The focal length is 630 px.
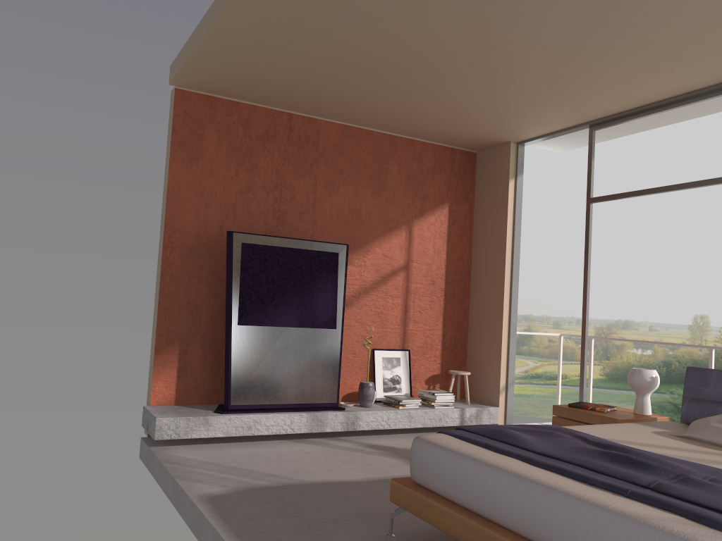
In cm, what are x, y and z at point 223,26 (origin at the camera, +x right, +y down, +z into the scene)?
(-96, -172, 439)

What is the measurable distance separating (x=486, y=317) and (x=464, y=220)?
1.16m

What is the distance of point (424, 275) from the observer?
6.96 metres

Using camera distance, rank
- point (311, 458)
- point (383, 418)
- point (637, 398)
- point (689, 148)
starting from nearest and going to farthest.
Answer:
point (637, 398), point (311, 458), point (383, 418), point (689, 148)

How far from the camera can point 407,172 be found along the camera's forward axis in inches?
271

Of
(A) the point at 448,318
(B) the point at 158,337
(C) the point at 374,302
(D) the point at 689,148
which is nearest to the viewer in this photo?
(B) the point at 158,337

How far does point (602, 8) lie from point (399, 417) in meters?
3.93

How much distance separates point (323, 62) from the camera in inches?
194

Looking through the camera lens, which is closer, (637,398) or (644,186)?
(637,398)

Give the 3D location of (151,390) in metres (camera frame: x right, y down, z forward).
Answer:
(-1.85, 1.06, 5.53)

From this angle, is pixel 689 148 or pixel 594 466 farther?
pixel 689 148

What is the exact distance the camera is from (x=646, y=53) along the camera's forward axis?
14.6ft

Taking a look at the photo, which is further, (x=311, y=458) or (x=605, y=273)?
(x=605, y=273)

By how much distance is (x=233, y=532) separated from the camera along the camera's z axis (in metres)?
3.35

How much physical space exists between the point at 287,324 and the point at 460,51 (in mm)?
2748

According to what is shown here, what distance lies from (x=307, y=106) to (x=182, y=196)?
4.86ft

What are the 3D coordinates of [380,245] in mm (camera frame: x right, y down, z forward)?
(207, -268, 6690)

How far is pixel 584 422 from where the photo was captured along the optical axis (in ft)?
15.3

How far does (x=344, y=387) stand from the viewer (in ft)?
21.1

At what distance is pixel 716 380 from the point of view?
14.1 feet

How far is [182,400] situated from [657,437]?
3896 millimetres

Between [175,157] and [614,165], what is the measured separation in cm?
2056

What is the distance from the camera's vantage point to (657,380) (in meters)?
4.63
